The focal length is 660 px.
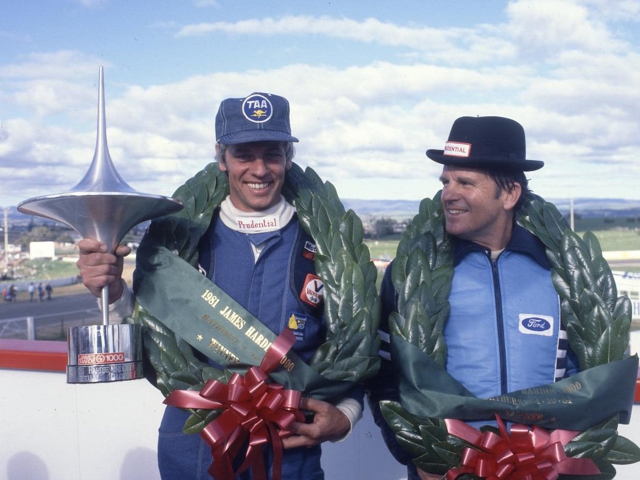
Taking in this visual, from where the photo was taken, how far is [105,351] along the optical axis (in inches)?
87.6

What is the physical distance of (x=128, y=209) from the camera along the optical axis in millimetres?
2188

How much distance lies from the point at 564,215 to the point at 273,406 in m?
1.45

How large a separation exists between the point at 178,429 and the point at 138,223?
796 mm

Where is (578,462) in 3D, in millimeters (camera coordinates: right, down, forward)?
(902, 775, 2305)

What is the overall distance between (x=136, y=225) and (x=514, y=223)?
1516 millimetres

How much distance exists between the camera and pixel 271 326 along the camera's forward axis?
2484 mm

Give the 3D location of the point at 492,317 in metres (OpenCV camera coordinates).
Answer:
(0.65, 0.29, 2.51)

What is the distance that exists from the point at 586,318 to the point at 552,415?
39 centimetres

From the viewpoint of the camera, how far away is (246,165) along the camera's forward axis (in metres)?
2.47

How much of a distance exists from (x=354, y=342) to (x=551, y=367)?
763 mm

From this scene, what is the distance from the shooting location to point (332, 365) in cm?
242

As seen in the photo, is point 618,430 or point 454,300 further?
point 618,430

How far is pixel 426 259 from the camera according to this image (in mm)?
2618

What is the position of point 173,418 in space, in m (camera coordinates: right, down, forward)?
(-0.56, 0.68, 2.53)

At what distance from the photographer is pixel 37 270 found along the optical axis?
7521 centimetres

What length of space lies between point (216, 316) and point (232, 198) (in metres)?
0.47

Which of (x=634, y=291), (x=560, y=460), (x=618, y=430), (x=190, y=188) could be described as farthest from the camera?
(x=634, y=291)

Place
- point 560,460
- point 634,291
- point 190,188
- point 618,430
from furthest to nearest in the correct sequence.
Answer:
point 634,291
point 618,430
point 190,188
point 560,460

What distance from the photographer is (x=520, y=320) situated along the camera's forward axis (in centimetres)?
250

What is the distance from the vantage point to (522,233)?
8.79 feet

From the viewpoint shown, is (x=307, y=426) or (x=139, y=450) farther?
(x=139, y=450)
